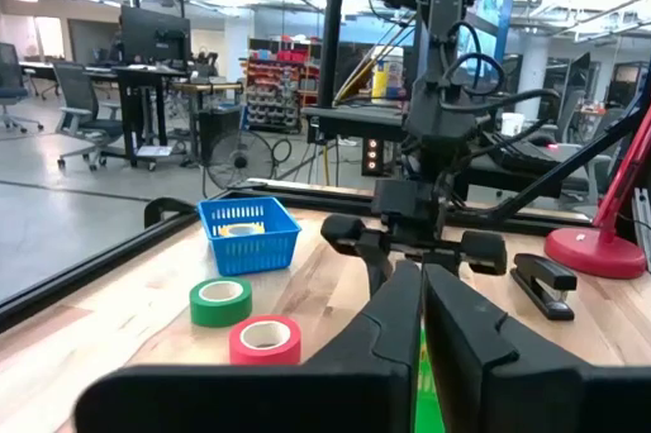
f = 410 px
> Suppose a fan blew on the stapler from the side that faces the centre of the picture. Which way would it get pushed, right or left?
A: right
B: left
A: right
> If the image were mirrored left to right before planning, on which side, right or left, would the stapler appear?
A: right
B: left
B: left
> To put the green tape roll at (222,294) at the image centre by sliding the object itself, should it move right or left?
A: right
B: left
A: right
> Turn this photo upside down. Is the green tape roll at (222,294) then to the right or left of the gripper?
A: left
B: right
B: right
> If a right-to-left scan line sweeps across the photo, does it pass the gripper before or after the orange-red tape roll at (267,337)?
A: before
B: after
A: before
